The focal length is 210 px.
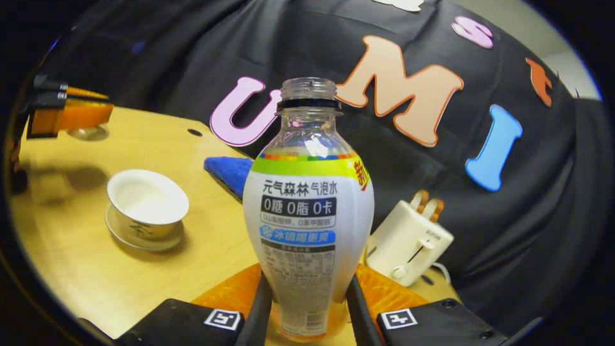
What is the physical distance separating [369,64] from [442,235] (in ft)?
2.02

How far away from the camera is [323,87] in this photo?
0.09 m

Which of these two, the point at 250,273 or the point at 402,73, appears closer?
the point at 250,273

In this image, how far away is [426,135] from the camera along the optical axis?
53.6 cm

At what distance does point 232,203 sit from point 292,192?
0.33 metres

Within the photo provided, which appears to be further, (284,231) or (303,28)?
(303,28)

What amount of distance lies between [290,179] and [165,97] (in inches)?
40.73

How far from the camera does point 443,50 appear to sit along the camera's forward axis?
487 mm

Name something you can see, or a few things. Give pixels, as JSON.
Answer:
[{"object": "water bottle", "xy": [307, 213]}, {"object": "tabletop", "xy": [77, 269]}]

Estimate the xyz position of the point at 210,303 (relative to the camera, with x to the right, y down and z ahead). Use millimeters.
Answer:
(-52, 79, 77)

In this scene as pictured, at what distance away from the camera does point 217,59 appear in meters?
0.73

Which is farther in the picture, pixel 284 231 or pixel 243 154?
pixel 243 154

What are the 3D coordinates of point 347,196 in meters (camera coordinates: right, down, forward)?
(0.015, 0.010, 0.076)

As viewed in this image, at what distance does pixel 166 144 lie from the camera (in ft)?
1.46

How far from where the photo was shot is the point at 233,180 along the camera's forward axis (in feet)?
1.25

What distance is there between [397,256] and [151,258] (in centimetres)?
39.7

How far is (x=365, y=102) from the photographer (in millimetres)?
588

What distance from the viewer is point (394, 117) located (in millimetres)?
567
